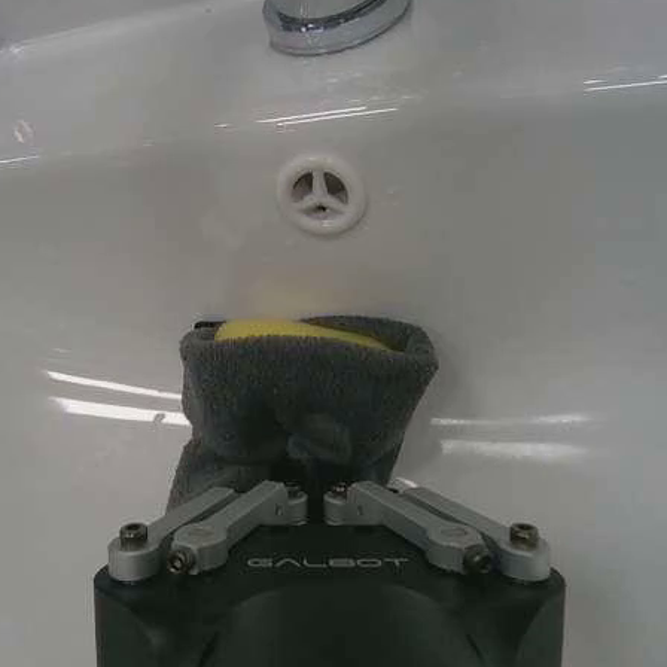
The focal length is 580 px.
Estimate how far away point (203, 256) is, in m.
0.206
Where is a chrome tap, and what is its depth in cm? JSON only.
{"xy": [325, 8], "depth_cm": 17.9}
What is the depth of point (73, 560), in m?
0.236
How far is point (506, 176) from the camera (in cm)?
15.6
